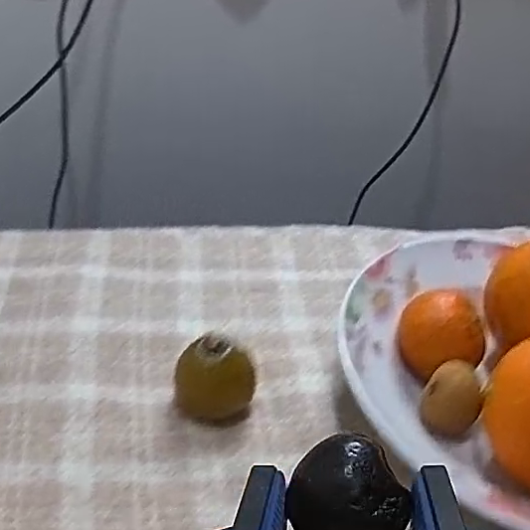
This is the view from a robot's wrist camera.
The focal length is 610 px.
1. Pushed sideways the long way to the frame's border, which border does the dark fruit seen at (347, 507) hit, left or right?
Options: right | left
left
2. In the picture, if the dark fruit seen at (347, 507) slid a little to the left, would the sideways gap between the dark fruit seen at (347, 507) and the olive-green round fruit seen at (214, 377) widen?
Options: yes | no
no
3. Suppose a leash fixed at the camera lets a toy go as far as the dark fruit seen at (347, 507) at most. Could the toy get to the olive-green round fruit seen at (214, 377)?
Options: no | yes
no
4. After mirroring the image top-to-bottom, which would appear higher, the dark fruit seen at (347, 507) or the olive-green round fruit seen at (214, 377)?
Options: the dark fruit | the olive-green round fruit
the dark fruit
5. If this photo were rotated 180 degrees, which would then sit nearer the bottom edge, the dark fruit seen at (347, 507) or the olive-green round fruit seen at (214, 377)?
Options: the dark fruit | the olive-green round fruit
the olive-green round fruit
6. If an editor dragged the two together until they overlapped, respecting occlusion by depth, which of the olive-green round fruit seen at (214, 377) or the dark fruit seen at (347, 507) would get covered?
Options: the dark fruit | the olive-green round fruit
the olive-green round fruit
